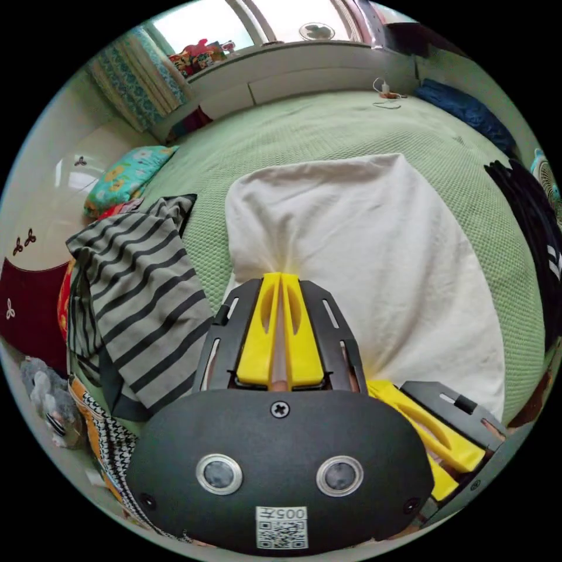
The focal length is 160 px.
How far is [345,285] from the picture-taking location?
5.18 inches

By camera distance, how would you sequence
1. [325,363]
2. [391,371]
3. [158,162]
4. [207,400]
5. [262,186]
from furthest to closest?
[158,162]
[262,186]
[391,371]
[325,363]
[207,400]

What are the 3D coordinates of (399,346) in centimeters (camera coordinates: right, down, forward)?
(9.1, 4.8, 10.4)

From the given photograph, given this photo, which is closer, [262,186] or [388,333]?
[388,333]

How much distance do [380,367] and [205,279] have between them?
0.662ft

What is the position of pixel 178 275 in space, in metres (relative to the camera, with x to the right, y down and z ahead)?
(-0.128, -0.012, 0.178)

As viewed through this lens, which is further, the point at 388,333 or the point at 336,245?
the point at 336,245

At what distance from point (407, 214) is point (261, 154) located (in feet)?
0.95

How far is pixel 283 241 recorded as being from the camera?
0.17m

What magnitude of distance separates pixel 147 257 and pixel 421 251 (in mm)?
312

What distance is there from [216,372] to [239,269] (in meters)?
0.13

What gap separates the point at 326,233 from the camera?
0.15 meters

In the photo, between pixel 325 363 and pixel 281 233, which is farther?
pixel 281 233

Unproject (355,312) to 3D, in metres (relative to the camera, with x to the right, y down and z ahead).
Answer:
(0.057, 0.022, 0.122)

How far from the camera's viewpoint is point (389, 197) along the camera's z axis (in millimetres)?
152

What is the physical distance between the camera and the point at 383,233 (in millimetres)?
139

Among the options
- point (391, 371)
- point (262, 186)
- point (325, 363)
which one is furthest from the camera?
point (262, 186)

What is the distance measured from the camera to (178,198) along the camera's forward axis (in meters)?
0.23

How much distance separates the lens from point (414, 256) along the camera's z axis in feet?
0.41

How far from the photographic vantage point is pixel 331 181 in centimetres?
18.1

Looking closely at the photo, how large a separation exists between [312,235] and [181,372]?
207 mm

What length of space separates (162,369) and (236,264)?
6.03 inches

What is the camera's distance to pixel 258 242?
0.548 ft
